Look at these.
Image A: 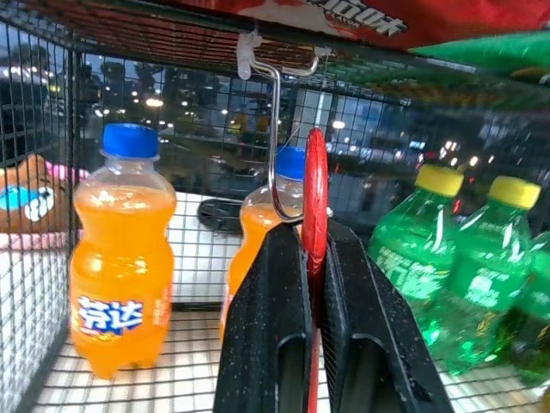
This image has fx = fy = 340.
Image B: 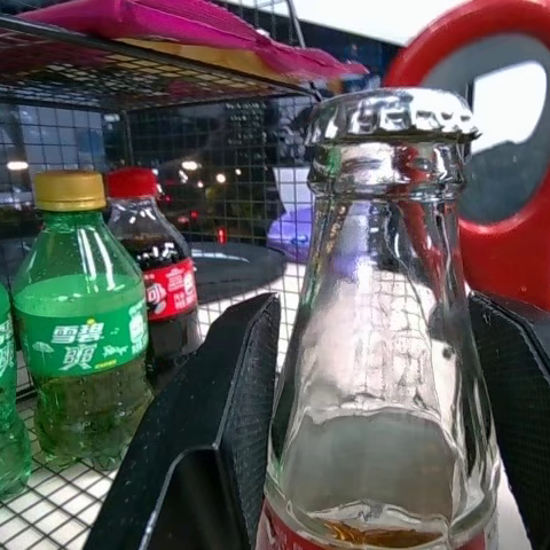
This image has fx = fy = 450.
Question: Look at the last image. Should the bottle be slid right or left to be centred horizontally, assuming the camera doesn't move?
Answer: Right.

